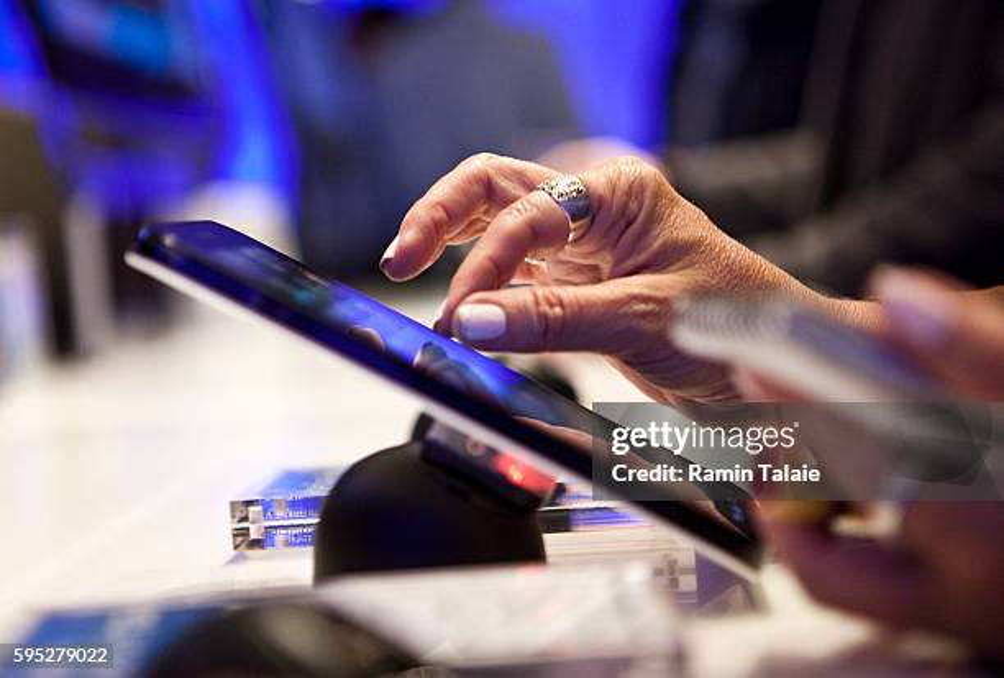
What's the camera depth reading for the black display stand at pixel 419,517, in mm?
Depth: 460 millimeters.
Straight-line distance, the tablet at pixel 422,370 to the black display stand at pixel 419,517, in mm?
They're about 64 millimeters apart.
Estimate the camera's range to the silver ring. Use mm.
Its depth is about 485 millimeters.
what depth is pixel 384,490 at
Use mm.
Somewhere near 468 millimeters.
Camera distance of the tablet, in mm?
The tablet sits about 418 millimeters away.
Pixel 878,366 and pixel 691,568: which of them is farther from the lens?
Pixel 691,568 sits farther back.
